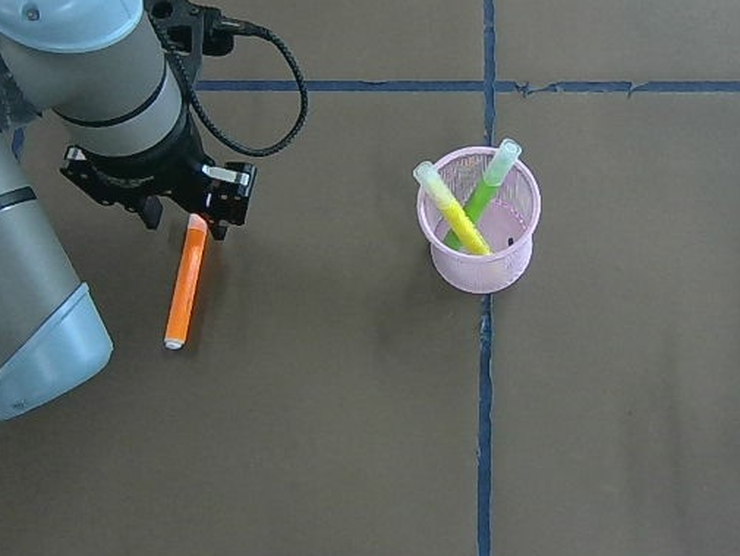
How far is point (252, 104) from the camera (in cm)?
89.1
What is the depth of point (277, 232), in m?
0.85
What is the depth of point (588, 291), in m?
0.83
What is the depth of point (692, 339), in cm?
81.8
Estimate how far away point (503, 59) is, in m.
0.91
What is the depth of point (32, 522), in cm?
76.4
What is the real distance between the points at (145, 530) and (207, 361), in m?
0.13
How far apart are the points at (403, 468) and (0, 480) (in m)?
0.30
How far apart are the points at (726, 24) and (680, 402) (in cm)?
34.6
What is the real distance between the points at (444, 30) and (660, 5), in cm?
19.7
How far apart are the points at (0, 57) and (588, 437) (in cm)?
48.8
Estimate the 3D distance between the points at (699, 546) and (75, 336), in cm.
46.6
